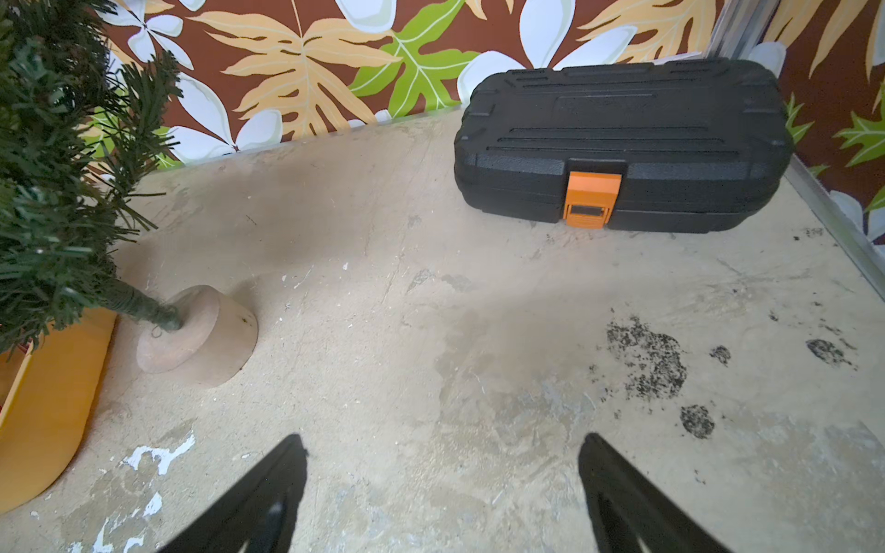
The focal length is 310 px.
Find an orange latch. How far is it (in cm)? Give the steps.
Position in the image: (593, 195)
Endpoints: (566, 196), (613, 203)
Size in the image = sqrt((613 - 566)^2 + (203 - 196)^2) = 48 px
True size: about 3.6 cm
Depth = focal length * true size / size in the image = 310 * 3.6 / 48 = 23.2 cm
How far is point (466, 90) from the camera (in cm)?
45.0
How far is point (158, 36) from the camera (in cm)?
40.2
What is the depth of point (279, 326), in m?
0.30
